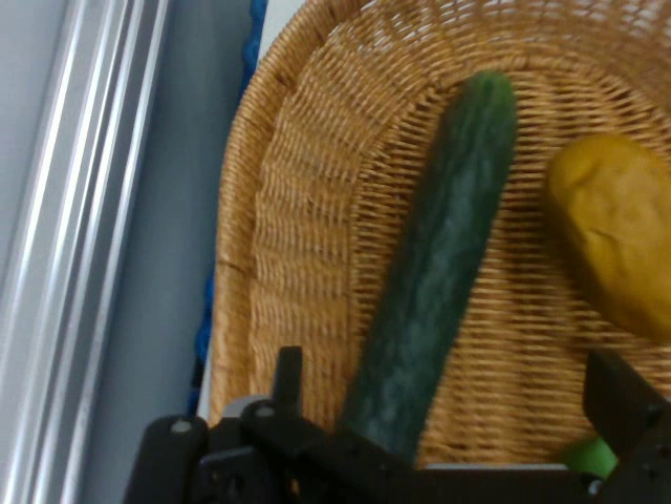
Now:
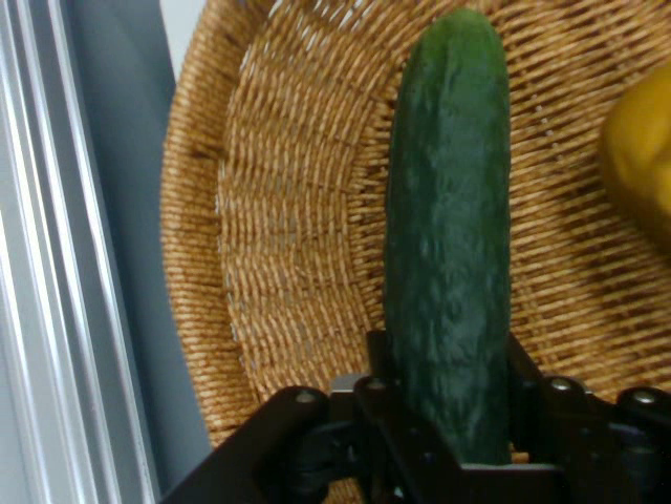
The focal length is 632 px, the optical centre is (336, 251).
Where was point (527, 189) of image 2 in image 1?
hidden
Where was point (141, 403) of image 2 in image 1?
[120, 267]
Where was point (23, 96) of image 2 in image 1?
out of view
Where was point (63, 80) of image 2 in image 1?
out of view
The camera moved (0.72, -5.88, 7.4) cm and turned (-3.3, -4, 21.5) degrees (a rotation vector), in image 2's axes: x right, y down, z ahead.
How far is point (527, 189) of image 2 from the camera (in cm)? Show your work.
Same point in image 1: hidden, so can't triangulate
Depth by eye: about 23.2 cm
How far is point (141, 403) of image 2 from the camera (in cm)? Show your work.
Same point in image 1: (120, 267)
Lens distortion: small
Without the rotation = (120, 267) rotated by (3.3, 4, -21.5) degrees = (181, 300)
Shift in y = 300 - 403 = -103 px
Pixels from centre = 300 - 251 = 49 px
Depth = (focal length * move down - pixels from centre * move ahead) / shift = (632 * (-5.88) - 49 * 7.4) / (-103) = (-3716.16 - 362.6) / (-103) = -4078.76 / (-103) = 39.6 cm
